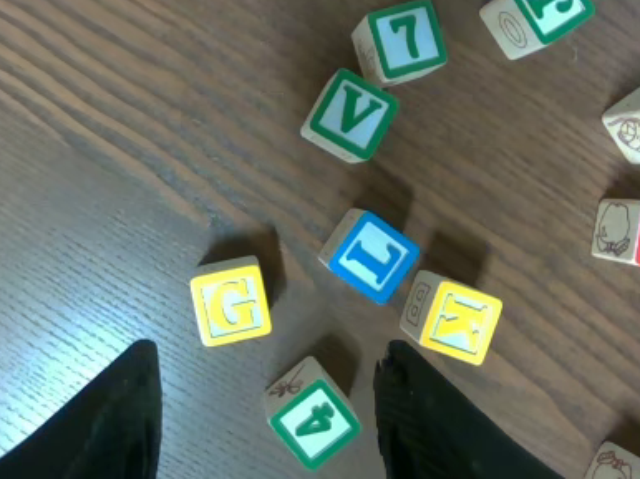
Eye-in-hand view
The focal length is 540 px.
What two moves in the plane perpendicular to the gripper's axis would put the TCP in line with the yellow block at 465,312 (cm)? Right 8.7 cm / down 8.1 cm
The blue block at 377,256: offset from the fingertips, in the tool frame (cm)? Right 4.9 cm / down 5.8 cm / forward 12.2 cm
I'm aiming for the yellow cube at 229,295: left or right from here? Left
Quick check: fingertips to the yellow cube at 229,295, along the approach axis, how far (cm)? 11.1 cm
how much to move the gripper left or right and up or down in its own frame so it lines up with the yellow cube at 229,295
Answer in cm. Left 1.4 cm / down 7.1 cm
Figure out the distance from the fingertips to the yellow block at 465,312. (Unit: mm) 164 mm
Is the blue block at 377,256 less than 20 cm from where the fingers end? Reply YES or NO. YES
